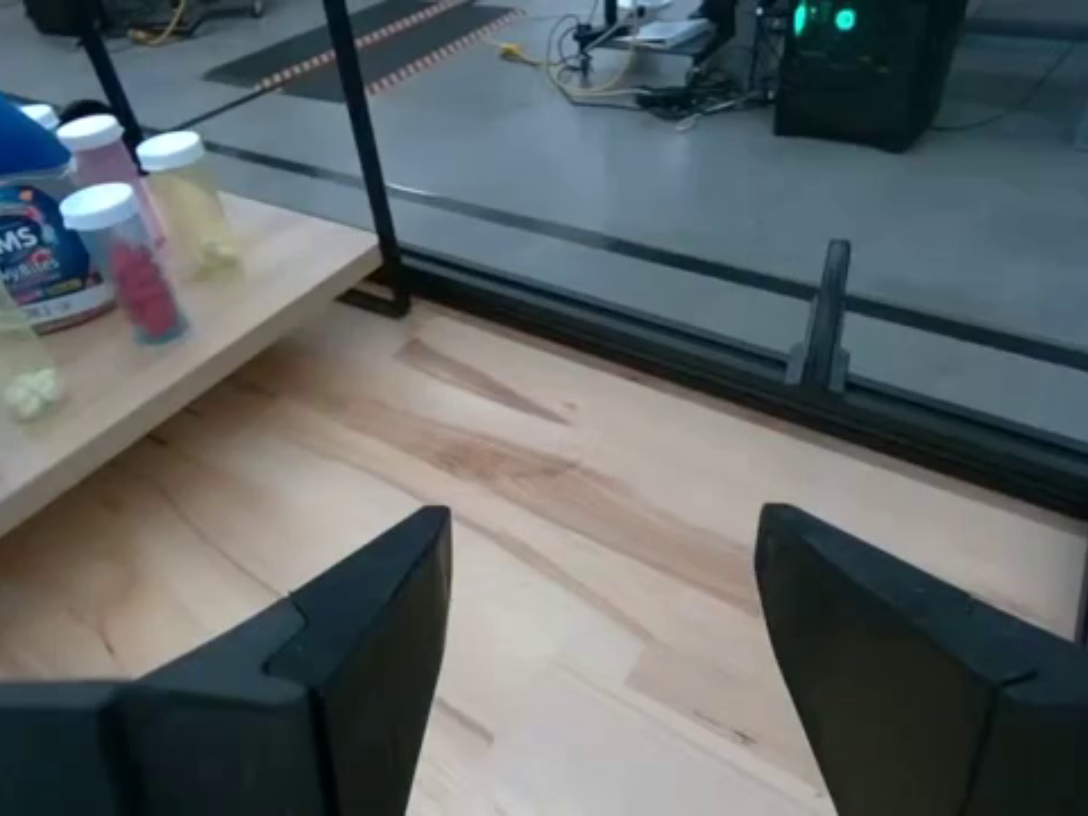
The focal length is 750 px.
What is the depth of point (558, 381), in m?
0.345
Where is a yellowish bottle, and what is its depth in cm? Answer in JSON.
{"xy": [171, 155], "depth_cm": 31.5}
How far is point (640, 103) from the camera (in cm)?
278.5
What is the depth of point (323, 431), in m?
0.334
